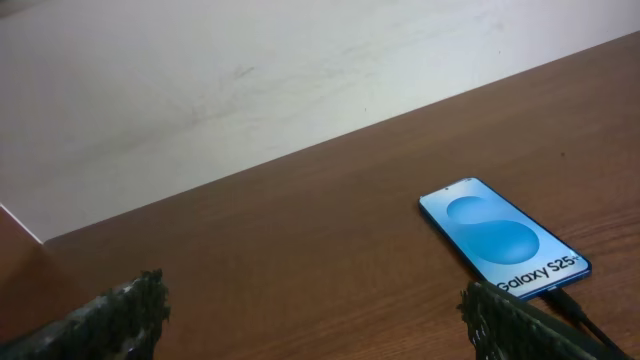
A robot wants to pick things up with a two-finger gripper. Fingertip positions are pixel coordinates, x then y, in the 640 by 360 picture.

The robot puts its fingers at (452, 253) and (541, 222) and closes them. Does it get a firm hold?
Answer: Yes

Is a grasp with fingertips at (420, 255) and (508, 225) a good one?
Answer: No

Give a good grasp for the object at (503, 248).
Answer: [[444, 244], [522, 208]]

